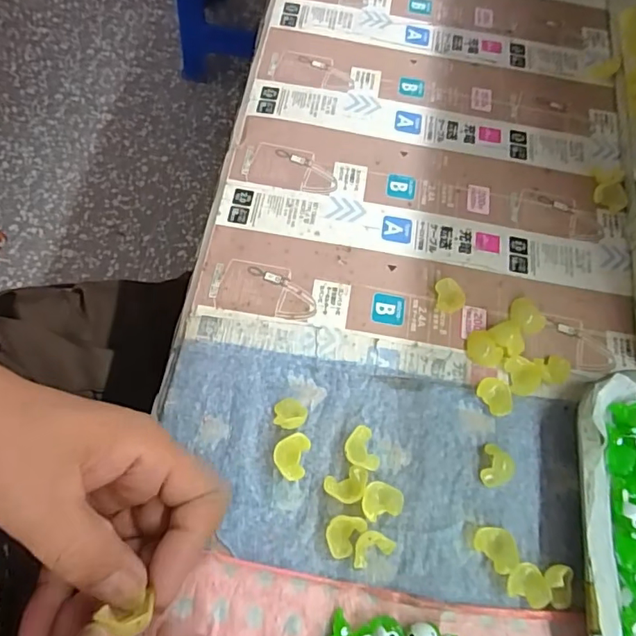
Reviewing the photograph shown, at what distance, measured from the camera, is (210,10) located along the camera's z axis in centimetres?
151.9

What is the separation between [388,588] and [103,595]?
13.9 centimetres

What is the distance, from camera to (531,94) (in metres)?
0.405

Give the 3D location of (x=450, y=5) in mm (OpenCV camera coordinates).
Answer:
(116, -273, 441)

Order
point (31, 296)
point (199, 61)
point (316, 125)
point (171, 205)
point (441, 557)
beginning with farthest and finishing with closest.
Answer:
1. point (199, 61)
2. point (171, 205)
3. point (31, 296)
4. point (316, 125)
5. point (441, 557)

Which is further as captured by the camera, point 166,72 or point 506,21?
point 166,72

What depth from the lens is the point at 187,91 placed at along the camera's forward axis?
1348 millimetres

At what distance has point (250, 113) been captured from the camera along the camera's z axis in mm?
375

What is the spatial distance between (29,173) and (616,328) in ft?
4.228

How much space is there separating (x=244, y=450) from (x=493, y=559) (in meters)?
0.142

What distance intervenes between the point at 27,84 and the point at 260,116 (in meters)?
1.291

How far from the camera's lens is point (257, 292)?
31.8 centimetres

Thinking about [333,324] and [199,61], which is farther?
[199,61]

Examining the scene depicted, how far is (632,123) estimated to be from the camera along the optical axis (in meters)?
0.384

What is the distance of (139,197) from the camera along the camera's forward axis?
1213 mm

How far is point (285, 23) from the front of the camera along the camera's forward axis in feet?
1.372

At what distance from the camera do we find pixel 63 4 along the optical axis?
146.2cm

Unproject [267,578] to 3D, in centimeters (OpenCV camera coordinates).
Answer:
(-2.6, 13.2, 25.7)

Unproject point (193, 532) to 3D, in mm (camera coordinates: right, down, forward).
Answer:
(-52, 90, 213)

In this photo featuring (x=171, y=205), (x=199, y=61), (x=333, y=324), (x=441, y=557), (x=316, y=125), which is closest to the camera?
(x=441, y=557)

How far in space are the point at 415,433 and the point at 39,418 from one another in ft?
0.626

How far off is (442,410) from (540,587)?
100 mm
